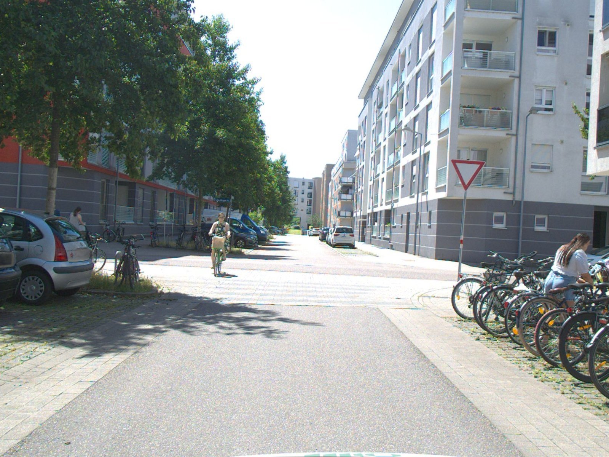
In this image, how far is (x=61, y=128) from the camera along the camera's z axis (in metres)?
13.0

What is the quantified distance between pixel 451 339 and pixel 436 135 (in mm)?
26449

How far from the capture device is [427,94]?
3691 centimetres

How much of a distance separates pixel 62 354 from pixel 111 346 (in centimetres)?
60

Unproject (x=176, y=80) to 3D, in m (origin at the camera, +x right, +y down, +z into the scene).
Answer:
(-2.82, -3.11, 13.60)

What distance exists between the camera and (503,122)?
31.2 metres

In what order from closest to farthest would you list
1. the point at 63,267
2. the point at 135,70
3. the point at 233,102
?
the point at 63,267, the point at 135,70, the point at 233,102

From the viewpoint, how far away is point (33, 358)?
6.85 m

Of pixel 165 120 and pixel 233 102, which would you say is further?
pixel 233 102

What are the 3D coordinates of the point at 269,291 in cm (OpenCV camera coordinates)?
(-84, 142, 1471)

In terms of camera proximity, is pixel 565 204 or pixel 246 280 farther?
pixel 565 204

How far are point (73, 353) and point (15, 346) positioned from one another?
2.13 feet

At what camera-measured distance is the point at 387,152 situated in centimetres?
5301

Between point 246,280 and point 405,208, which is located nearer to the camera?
point 246,280

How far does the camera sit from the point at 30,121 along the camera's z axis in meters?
12.5

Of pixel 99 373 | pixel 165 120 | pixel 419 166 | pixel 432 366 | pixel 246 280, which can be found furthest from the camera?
pixel 419 166

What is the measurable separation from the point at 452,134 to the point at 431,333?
23.0 m

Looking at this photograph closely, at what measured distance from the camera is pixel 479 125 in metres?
30.9

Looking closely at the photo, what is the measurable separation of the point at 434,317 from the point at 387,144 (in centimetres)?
4337

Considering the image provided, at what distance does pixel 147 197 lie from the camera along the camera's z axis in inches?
1716

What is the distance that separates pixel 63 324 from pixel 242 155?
87.6 ft

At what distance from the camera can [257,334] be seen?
8710 mm

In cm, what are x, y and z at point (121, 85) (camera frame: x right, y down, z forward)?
(-387, -289, 1313)
